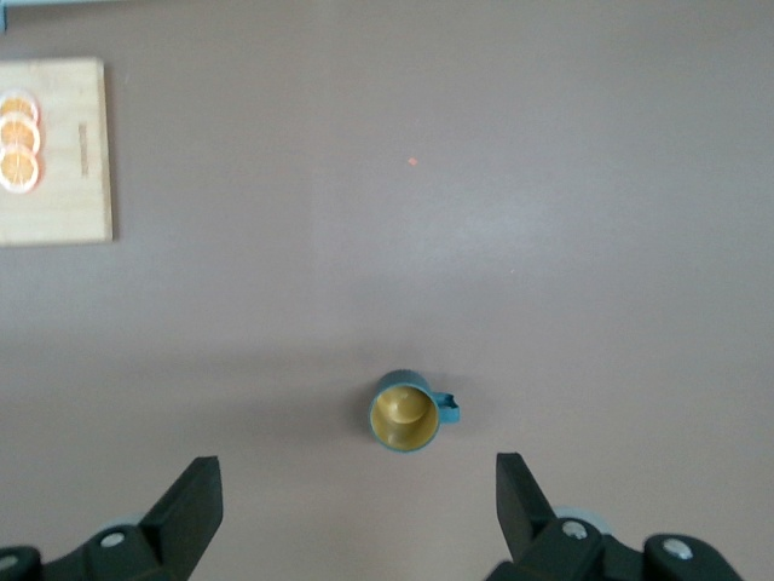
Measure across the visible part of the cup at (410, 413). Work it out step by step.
Physical size ~ 10.1 cm
Endpoints: (384, 377), (431, 440)
Size in pixels = sqrt((431 - 384)**2 + (440 - 377)**2) = 79 px
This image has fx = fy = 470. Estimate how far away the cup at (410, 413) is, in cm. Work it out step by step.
Distance = focal length * physical size / size in pixels = 470 * 10.1 / 79 = 60.1 cm
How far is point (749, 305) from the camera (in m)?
0.605
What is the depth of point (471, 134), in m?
0.609
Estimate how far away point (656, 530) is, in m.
0.623
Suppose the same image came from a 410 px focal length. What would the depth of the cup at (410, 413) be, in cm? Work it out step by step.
Distance = focal length * physical size / size in pixels = 410 * 10.1 / 79 = 52.4 cm
